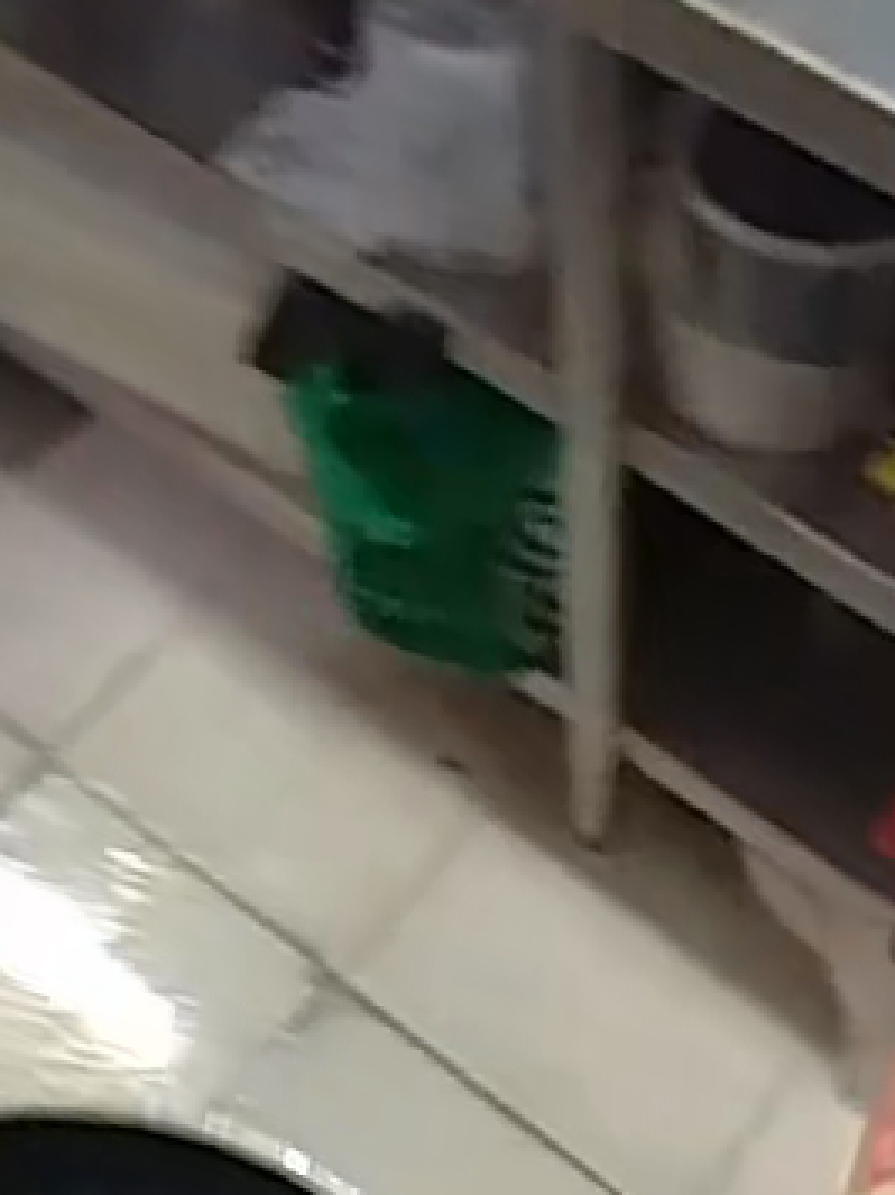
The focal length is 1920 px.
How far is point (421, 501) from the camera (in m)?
1.21
